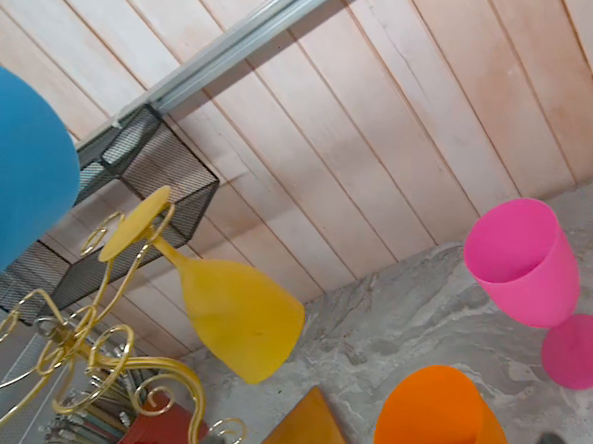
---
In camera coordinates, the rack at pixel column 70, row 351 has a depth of 0.421 metres.
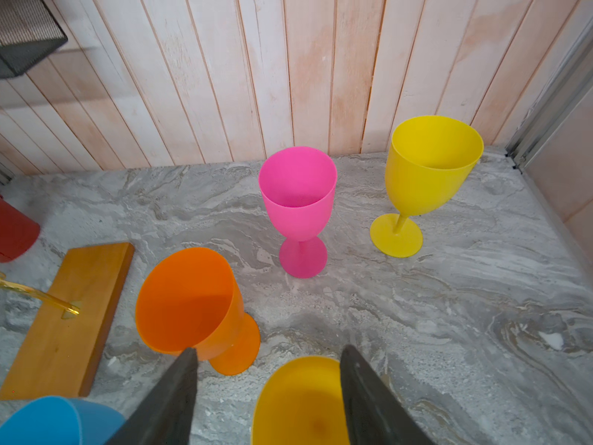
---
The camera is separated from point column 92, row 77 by 0.415 metres.
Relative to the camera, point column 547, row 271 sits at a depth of 0.367 metres.
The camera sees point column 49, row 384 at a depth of 0.291 metres.
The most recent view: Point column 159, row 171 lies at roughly 0.531 metres from the camera.
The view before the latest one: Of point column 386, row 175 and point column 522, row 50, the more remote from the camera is point column 386, row 175.
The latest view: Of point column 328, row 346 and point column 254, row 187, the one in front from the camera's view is point column 328, row 346.
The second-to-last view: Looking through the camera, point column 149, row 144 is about 0.731 metres away.
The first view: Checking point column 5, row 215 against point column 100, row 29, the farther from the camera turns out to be point column 100, row 29.
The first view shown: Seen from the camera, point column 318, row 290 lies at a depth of 0.838 metres.
